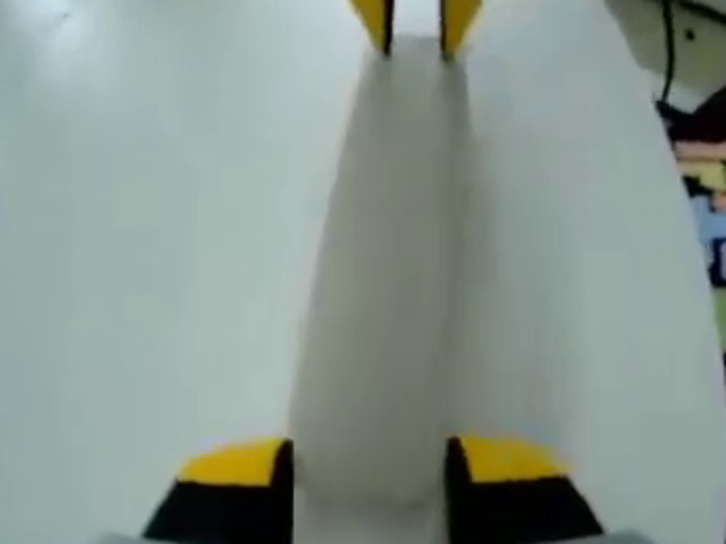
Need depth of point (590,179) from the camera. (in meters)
0.217 m
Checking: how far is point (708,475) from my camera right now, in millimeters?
142 mm
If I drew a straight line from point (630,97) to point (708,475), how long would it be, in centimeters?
24.4 cm
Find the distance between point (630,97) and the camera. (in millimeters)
247 mm
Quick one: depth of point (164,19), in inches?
12.5 in
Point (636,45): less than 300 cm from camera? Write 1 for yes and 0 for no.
1
